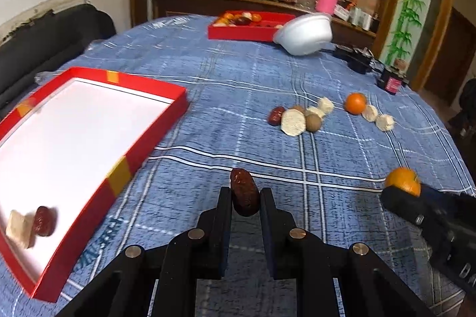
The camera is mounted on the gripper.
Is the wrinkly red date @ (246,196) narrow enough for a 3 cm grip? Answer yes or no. yes
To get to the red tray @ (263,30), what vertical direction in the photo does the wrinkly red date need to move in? up
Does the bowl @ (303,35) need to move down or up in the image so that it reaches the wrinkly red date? down
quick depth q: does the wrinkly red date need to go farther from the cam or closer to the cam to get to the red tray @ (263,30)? farther
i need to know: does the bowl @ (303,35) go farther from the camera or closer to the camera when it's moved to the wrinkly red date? closer
